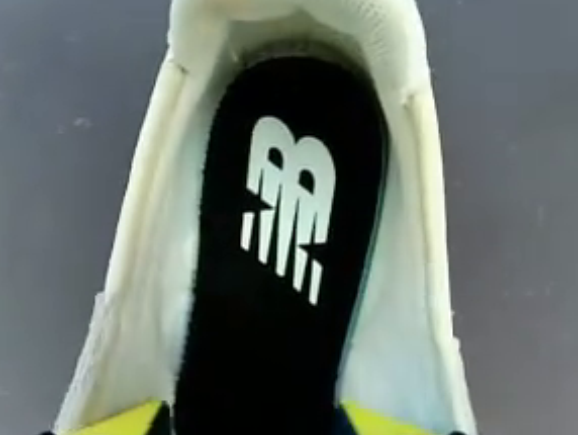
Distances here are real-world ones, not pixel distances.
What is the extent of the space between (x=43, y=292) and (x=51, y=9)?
14.4 cm

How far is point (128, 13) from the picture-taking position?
6.84 inches

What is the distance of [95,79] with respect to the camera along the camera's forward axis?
0.176 meters

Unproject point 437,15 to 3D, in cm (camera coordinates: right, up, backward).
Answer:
(7.0, 9.4, -17.6)

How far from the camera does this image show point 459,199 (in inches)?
7.14

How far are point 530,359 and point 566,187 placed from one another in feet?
0.291

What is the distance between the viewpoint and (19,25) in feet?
0.567

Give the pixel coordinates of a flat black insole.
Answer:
(279,233)

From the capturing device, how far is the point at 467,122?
0.179 m

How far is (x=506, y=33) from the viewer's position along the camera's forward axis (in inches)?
6.94

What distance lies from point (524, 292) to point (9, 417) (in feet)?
0.943

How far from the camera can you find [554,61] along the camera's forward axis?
17.7cm

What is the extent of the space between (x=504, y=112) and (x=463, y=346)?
0.112 metres

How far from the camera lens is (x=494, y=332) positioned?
0.186 meters

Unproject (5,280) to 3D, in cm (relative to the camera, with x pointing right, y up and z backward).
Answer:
(-14.4, -3.1, -18.2)
